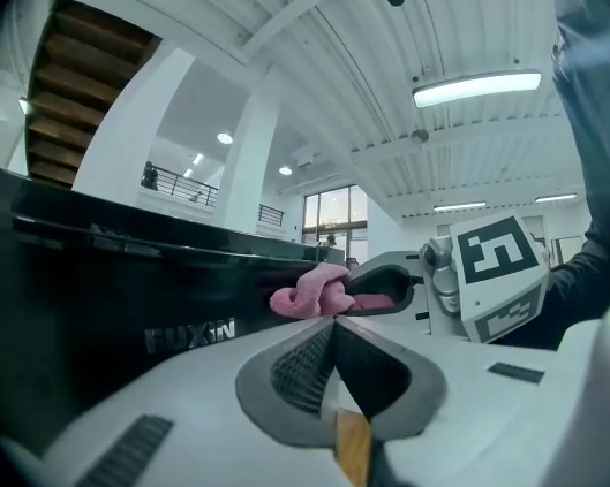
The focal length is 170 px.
The photo places point [249, 127] at a depth of 1.1 m.
Relative to the camera, point [362, 172] sits at a depth of 2.7 m.
From the viewpoint of this photo, point [468, 225] is 0.1 m away.
Between point [205, 220] and point [441, 164], the more distant from the lens is point [205, 220].
The depth of point [418, 91] is 0.9 m.
